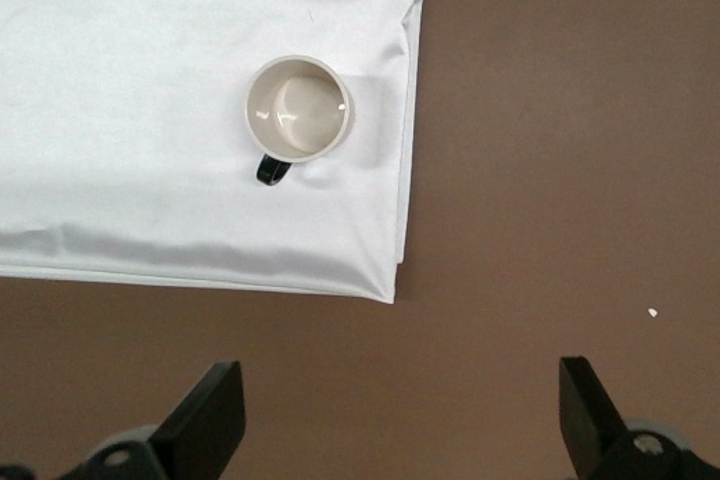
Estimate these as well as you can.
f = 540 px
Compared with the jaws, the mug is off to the left.
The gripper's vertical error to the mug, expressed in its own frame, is 8 cm up.
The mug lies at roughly 56 cm from the camera.
